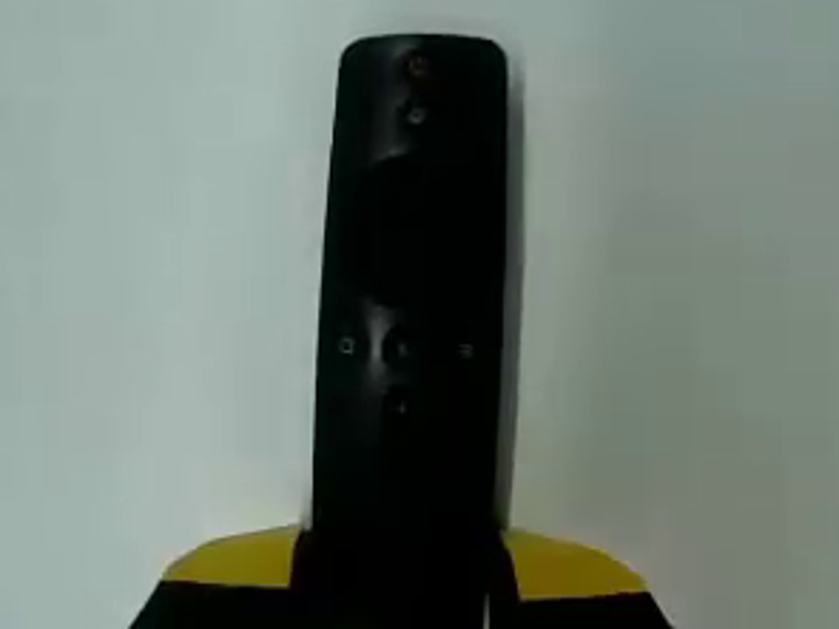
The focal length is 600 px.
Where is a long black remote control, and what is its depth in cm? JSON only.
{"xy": [399, 542], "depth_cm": 10.2}
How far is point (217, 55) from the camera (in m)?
0.145
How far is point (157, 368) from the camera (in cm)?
13.3
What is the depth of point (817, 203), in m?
0.129
